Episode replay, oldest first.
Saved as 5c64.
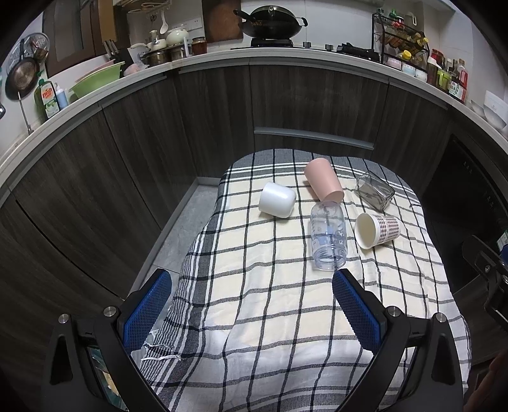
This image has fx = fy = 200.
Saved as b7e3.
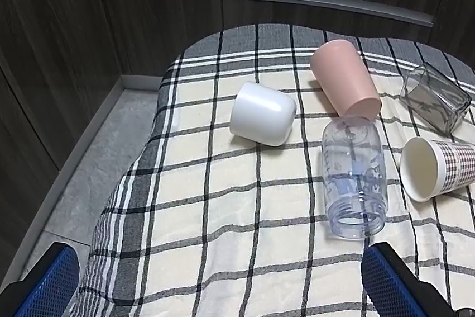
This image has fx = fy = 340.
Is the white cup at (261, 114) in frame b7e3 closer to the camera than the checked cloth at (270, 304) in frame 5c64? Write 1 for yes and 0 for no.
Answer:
0
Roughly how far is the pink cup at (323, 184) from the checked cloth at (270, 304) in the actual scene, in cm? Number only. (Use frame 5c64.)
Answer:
27.7
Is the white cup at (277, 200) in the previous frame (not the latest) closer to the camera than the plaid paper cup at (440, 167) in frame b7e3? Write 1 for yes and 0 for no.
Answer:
0
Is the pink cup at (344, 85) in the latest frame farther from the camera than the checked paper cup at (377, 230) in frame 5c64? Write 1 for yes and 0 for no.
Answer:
1
